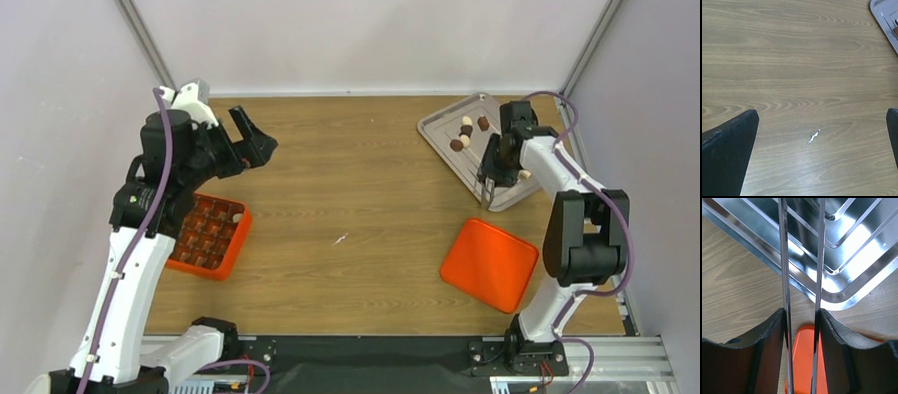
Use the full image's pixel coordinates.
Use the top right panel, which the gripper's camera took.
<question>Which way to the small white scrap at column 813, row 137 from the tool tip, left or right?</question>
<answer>left</answer>
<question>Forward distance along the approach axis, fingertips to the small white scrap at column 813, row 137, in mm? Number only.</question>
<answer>147</answer>
